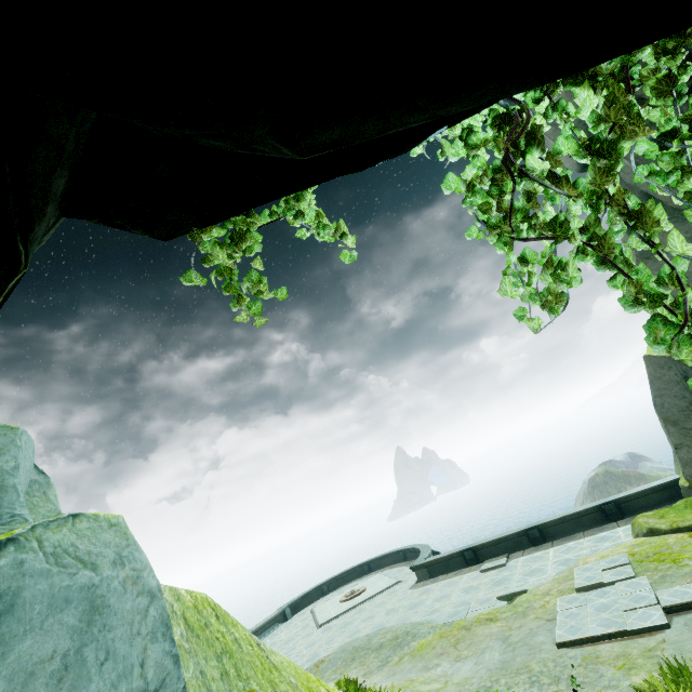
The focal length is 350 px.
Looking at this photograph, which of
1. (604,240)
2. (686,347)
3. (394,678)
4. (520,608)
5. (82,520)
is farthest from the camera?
(520,608)

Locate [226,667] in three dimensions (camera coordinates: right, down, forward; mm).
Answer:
(-1526, 4107, 4418)

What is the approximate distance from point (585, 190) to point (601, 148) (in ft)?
0.91

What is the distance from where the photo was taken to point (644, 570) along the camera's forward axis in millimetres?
9812

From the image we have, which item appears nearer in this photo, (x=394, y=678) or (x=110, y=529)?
(x=110, y=529)

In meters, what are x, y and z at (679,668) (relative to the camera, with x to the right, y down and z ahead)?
(5.01, 4.85, 5.20)

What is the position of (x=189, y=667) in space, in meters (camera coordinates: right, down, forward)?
(-1.88, 3.86, 4.16)

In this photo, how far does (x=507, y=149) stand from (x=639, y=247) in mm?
1104

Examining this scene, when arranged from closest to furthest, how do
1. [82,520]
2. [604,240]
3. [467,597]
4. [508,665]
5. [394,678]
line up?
[82,520] → [604,240] → [508,665] → [394,678] → [467,597]

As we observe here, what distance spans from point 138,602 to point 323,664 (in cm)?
1638

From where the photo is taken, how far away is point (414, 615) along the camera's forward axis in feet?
51.7

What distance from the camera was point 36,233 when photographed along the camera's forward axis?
1.65 meters

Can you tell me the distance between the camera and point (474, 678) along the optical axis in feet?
27.8

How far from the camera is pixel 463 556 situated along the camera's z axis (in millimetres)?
19344

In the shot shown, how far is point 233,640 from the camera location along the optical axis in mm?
4797

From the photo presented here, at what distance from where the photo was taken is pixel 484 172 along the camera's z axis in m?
2.76

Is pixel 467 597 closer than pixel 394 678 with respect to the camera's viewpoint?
No

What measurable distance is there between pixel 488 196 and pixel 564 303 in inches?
39.4

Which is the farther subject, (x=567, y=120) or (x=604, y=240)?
(x=567, y=120)

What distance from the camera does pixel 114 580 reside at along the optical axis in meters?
2.06

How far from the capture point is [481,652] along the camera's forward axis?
9469 millimetres

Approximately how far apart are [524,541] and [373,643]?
952 cm

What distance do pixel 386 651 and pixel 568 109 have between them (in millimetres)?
15706
